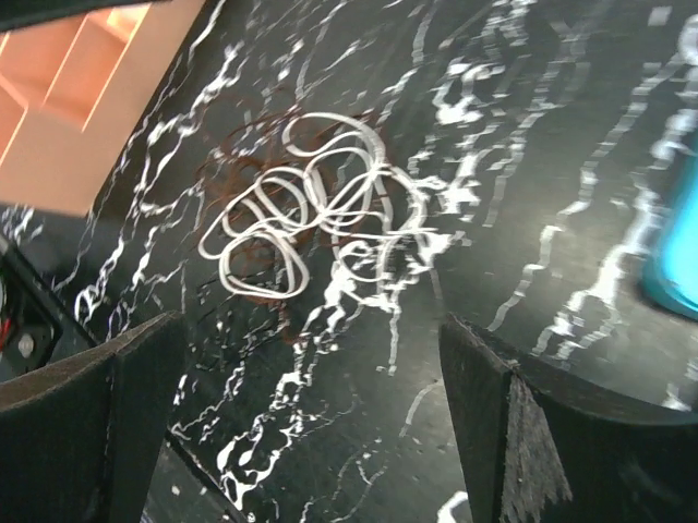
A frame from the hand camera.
Input: Which would the camera see as farther away: the surface at (664,397) or the surface at (154,267)?
Output: surface at (154,267)
Input: Compared to the surface at (490,313), how much farther from the lens is the surface at (218,474) (centimetres)? Leave out the unit.
Output: 6.9
Input: In terms of distance to the camera, which is greater: the surface at (658,452) or the surface at (651,321)?
Output: surface at (651,321)
Input: depth from camera for the surface at (416,430)
Answer in centimetres. Leave out the unit.
Output: 29.5
Input: If I drew a straight line from the surface at (490,313) to the surface at (416,430), how long would it be (centimetres)? Leave out the unit.
Output: 8.7
